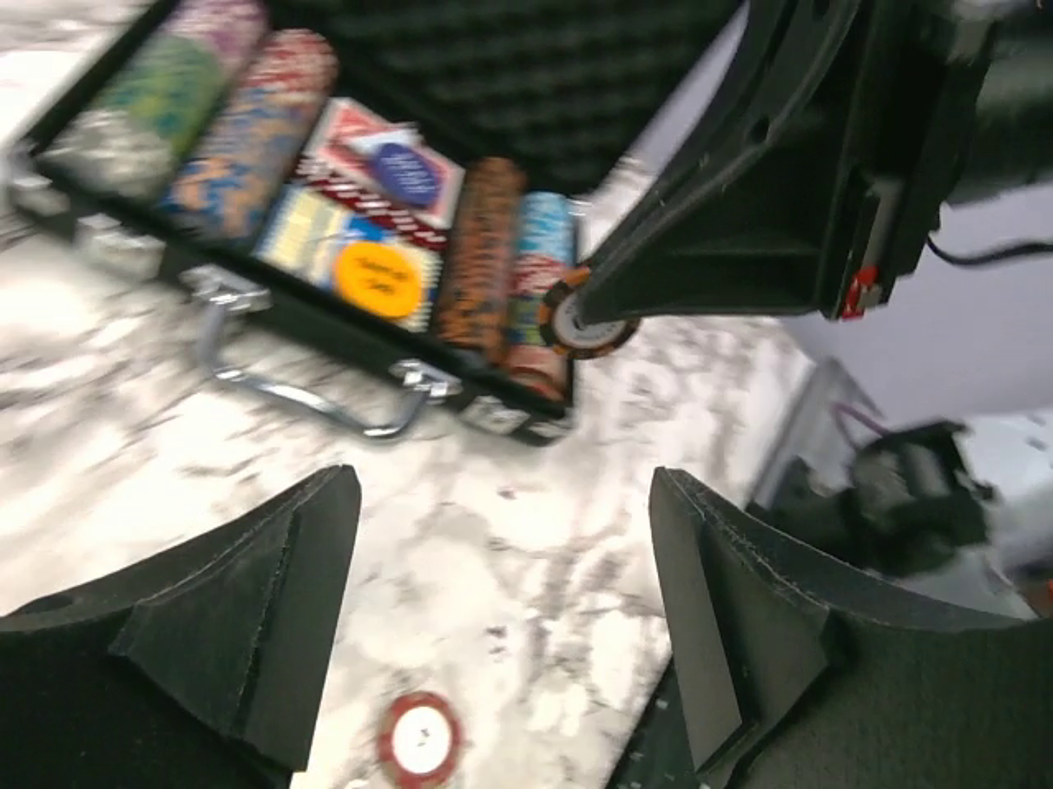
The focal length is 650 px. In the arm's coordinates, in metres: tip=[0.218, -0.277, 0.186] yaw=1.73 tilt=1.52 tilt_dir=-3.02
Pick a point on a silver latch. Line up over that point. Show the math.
Silver latch: pixel (111, 247)
Where the gripper would land: (280, 654)
Gap right in the image ≈ -0.116 m
Gap up in the image ≈ 0.145 m
Image right, in the arm's axes = (cos(yaw), sin(yaw)) = (cos(1.73), sin(1.73)) = (-0.159, 0.987)
Image up, in the arm's axes = (-sin(yaw), cos(yaw)) = (-0.987, -0.159)
Move = gap right * image right + gap up * image up = -0.116 * (-0.159, 0.987) + 0.145 * (-0.987, -0.159) = (-0.125, -0.138) m
New position = tip + move = (0.218, -0.277) + (-0.125, -0.138) = (0.093, -0.415) m
Length of the move = sqrt((-0.125)^2 + (-0.138)^2) = 0.186 m
Lined up before moving (within 0.02 m)? 0.186 >= 0.02, so no
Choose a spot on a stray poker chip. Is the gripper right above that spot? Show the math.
Stray poker chip: pixel (418, 743)
Where the gripper would land: (280, 654)
Gap right in the image ≈ 0.066 m
Gap up in the image ≈ -0.028 m
Image right, in the arm's axes = (cos(yaw), sin(yaw)) = (cos(1.73), sin(1.73)) = (-0.159, 0.987)
Image up, in the arm's axes = (-sin(yaw), cos(yaw)) = (-0.987, -0.159)
Move = gap right * image right + gap up * image up = 0.066 * (-0.159, 0.987) + (-0.028) * (-0.987, -0.159) = (0.017, 0.070) m
New position = tip + move = (0.218, -0.277) + (0.017, 0.070) = (0.235, -0.207) m
Length of the move = sqrt(0.017^2 + 0.070^2) = 0.072 m
Lined up (within 0.02 m)? 0.072 >= 0.02, so no
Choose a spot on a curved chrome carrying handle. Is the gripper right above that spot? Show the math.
Curved chrome carrying handle: pixel (227, 296)
Where the gripper would land: (280, 654)
Gap right in the image ≈ -0.067 m
Gap up in the image ≈ 0.139 m
Image right, in the arm's axes = (cos(yaw), sin(yaw)) = (cos(1.73), sin(1.73)) = (-0.159, 0.987)
Image up, in the arm's axes = (-sin(yaw), cos(yaw)) = (-0.987, -0.159)
Move = gap right * image right + gap up * image up = -0.067 * (-0.159, 0.987) + 0.139 * (-0.987, -0.159) = (-0.127, -0.088) m
New position = tip + move = (0.218, -0.277) + (-0.127, -0.088) = (0.091, -0.365) m
Length of the move = sqrt((-0.127)^2 + (-0.088)^2) = 0.155 m
Lined up (within 0.02 m)? 0.155 >= 0.02, so no
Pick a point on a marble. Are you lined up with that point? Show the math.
Marble: pixel (502, 587)
Where the gripper would land: (280, 654)
Gap right in the image ≈ 0.107 m
Gap up in the image ≈ 0.051 m
Image right, in the arm's axes = (cos(yaw), sin(yaw)) = (cos(1.73), sin(1.73)) = (-0.159, 0.987)
Image up, in the arm's axes = (-sin(yaw), cos(yaw)) = (-0.987, -0.159)
Move = gap right * image right + gap up * image up = 0.107 * (-0.159, 0.987) + 0.051 * (-0.987, -0.159) = (-0.067, 0.097) m
New position = tip + move = (0.218, -0.277) + (-0.067, 0.097) = (0.151, -0.180) m
Length of the move = sqrt((-0.067)^2 + 0.097^2) = 0.118 m
Lined up (within 0.02 m)? 0.118 >= 0.02, so no
